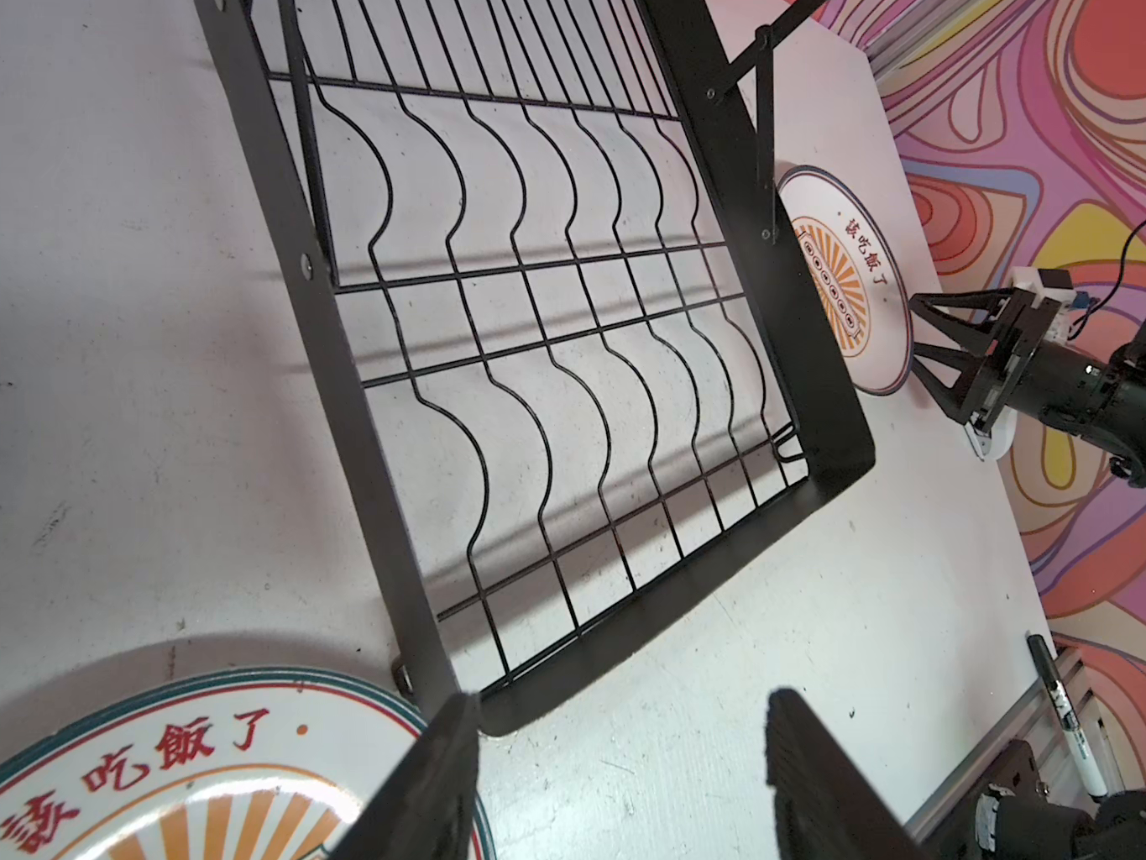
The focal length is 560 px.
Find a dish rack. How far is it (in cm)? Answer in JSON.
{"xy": [593, 405], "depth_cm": 29.7}
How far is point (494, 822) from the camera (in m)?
0.230
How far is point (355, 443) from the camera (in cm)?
18.7
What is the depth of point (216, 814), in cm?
17.7
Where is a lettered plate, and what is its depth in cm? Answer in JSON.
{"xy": [850, 261], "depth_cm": 54.8}
